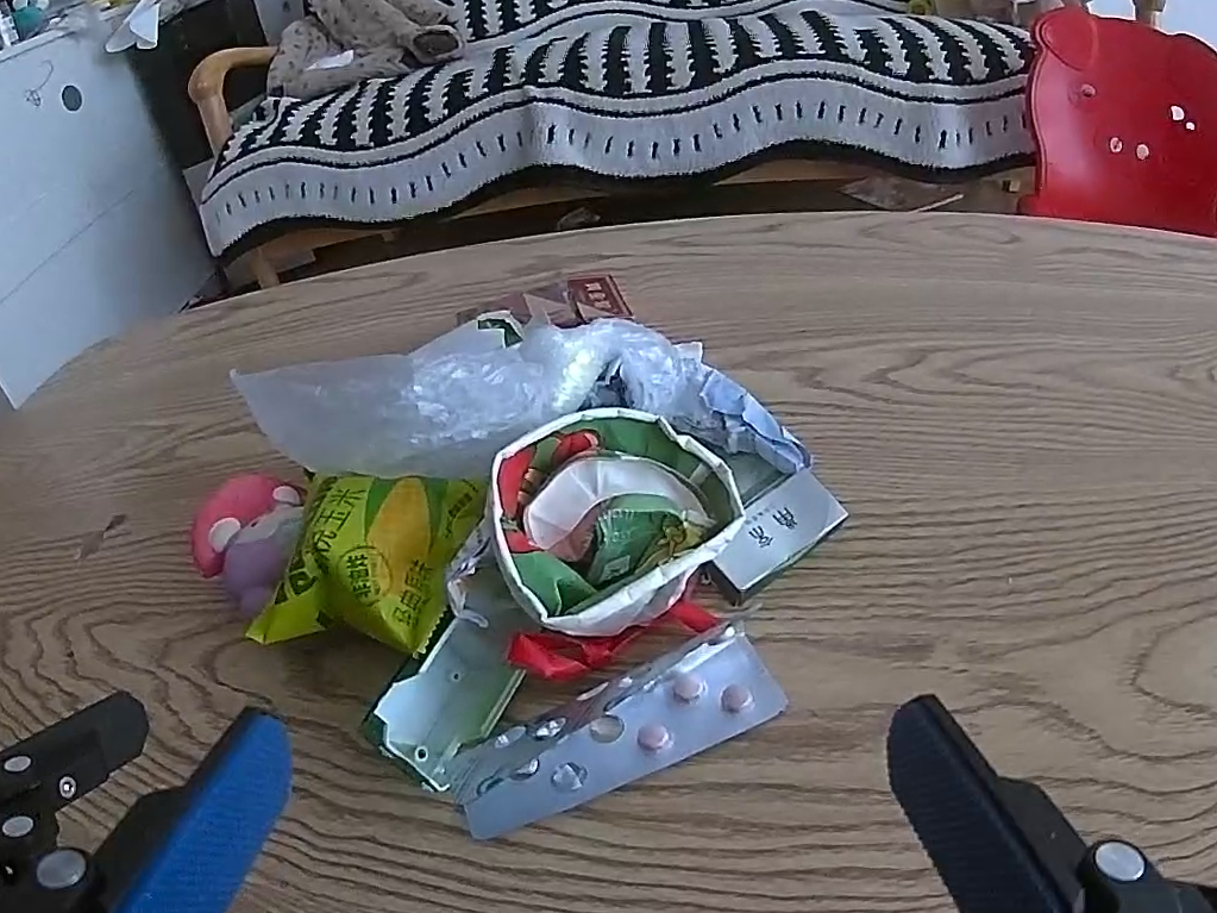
Operator: How wide is the pill blister pack @ (x=702, y=693) from the gripper's point of view? No need to be exact.
Robot: 3 cm.
Operator: What's the distance to the pill blister pack @ (x=702, y=693) from the camera position? No need to be exact.
Robot: 23 cm.
